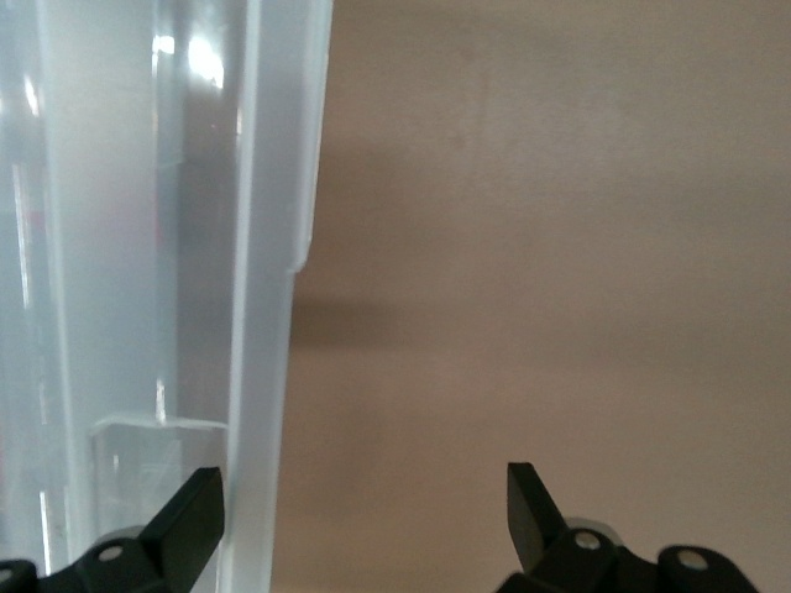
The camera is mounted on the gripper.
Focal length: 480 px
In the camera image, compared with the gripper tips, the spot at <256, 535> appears lower.
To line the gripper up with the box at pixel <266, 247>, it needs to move 0.03 metres left.
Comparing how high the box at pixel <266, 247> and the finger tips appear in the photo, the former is higher.
